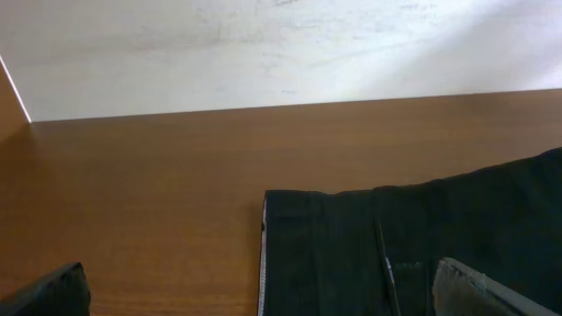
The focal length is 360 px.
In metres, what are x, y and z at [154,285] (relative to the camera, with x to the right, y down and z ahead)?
(-0.116, 0.116, 0.319)

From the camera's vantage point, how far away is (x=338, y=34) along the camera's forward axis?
1.882 feet

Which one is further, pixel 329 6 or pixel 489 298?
pixel 329 6

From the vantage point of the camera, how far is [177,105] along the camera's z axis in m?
0.66

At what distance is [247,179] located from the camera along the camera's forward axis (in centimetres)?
45.2

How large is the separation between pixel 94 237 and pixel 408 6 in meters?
0.54

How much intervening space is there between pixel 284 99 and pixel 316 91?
0.06m

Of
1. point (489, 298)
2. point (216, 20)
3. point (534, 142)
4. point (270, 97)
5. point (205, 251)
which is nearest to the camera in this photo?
point (489, 298)

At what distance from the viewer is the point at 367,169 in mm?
447

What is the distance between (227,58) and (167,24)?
0.11m

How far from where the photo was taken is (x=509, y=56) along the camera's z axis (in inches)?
22.57

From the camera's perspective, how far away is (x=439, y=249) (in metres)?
0.33

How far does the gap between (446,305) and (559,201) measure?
14.11 inches

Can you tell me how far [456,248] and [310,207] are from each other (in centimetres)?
14.4

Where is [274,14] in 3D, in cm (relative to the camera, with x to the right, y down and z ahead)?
(-1.0, -22.8, 56.4)

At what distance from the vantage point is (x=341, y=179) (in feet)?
1.42

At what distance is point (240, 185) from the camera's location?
0.44 meters

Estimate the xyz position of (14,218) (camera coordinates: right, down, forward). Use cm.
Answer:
(-33.2, 7.6, 42.5)

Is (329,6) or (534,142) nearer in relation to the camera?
(534,142)

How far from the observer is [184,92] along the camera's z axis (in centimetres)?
64.2

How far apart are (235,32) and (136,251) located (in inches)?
15.09

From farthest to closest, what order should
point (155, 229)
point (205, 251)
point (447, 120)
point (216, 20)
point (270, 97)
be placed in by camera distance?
point (270, 97)
point (216, 20)
point (447, 120)
point (155, 229)
point (205, 251)
